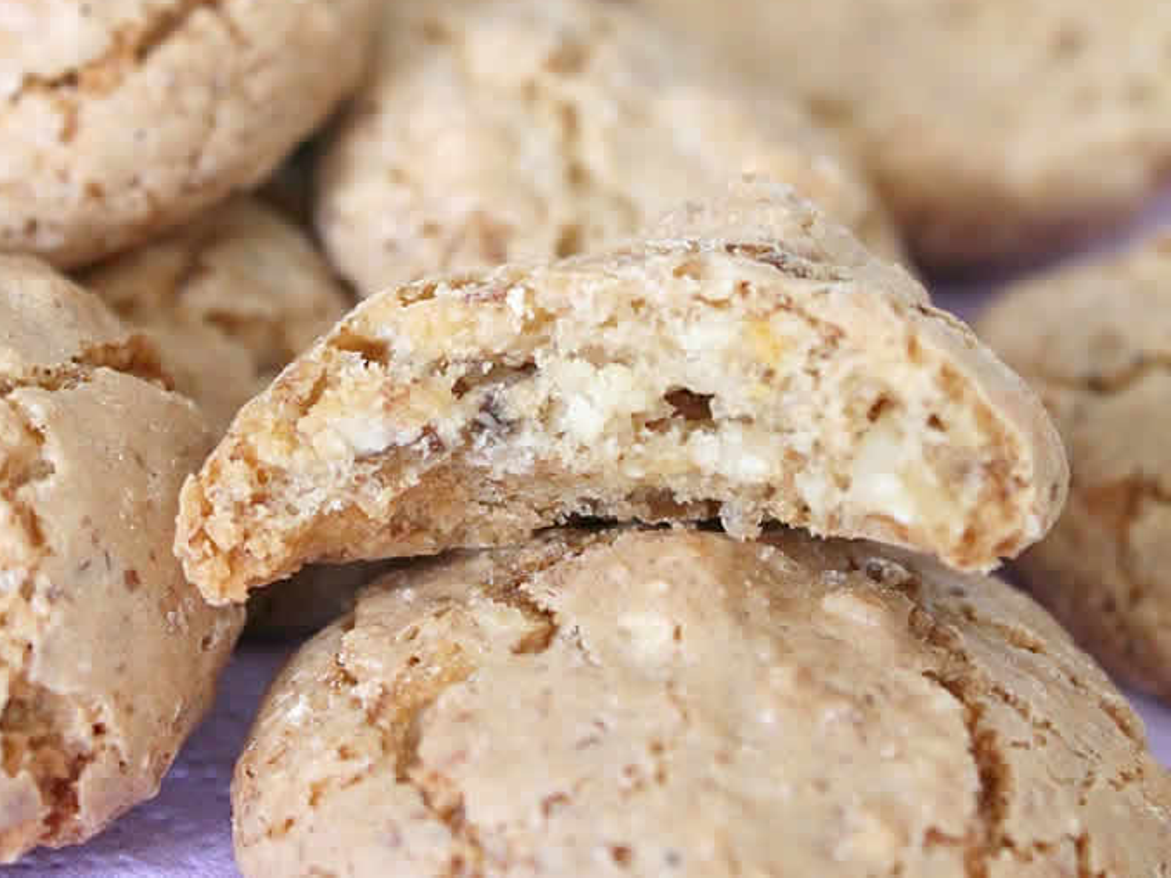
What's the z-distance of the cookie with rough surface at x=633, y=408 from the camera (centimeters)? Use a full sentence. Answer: Seen from the camera, the cookie with rough surface at x=633, y=408 lies at a depth of 14.5 cm.
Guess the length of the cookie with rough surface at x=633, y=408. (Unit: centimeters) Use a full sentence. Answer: A ruler laid along the cookie with rough surface at x=633, y=408 would read about 4.5 cm.
